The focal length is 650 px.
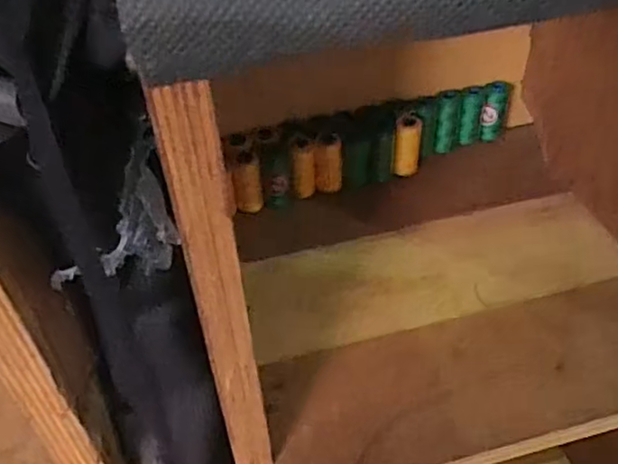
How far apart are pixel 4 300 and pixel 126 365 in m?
0.102

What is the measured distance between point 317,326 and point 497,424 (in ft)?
0.473

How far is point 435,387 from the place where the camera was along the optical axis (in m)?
0.440

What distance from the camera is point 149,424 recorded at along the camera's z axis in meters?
0.393

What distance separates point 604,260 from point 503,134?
0.600 ft

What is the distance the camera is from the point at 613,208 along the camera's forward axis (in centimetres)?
53.1

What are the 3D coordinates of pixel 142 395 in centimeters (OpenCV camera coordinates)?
(-9.8, 9.6, 37.8)

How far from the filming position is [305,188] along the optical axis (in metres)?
0.580

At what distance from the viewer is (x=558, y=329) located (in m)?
0.470

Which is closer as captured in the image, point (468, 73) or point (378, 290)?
point (378, 290)

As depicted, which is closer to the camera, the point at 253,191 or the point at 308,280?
the point at 308,280

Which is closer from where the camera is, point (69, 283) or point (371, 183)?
point (69, 283)

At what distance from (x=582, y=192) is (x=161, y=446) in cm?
40.7

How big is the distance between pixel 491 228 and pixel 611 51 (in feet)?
0.533

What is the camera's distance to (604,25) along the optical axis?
1.594 ft

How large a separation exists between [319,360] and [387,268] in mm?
101

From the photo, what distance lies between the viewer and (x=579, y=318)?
0.474 meters

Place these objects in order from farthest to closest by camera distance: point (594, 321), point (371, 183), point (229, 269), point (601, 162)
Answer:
1. point (371, 183)
2. point (601, 162)
3. point (594, 321)
4. point (229, 269)

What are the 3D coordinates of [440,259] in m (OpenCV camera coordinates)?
(0.107, 0.022, 0.526)

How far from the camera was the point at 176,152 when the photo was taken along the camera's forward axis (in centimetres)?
23.9

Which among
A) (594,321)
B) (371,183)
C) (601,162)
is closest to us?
(594,321)

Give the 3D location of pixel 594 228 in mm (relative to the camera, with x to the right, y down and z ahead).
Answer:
(237, -3, 537)

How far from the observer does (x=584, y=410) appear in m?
0.429
